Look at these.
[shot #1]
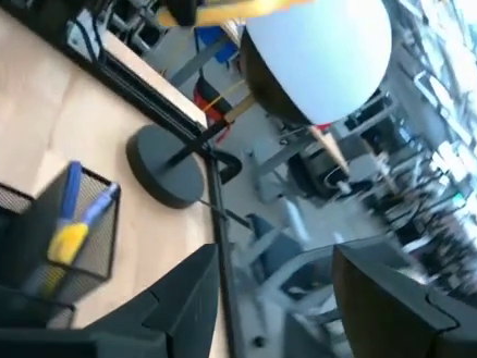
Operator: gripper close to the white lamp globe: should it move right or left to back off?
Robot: Left
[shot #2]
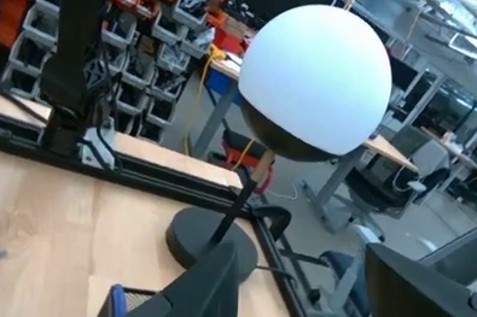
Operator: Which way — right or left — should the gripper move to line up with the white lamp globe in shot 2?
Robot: Right
